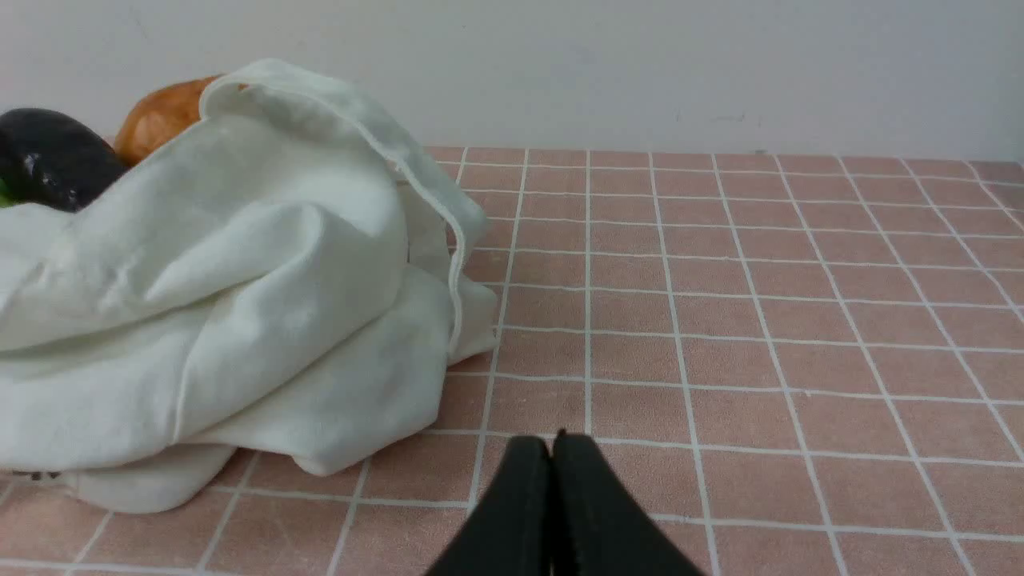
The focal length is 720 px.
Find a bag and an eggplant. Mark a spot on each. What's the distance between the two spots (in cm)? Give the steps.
Bag: pixel (225, 289), depth: about 26.1 cm
Eggplant: pixel (48, 156), depth: about 31.6 cm
Difference across the image: about 11.5 cm
Depth difference = 31.6 - 26.1 = 5.5 cm
Straight-line distance = sqrt(difference across the image^2 + depth difference^2) = sqrt(11.5^2 + 5.5^2) = 12.7 cm
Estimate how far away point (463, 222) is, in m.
0.28
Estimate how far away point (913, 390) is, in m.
0.37
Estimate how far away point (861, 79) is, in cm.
54.1
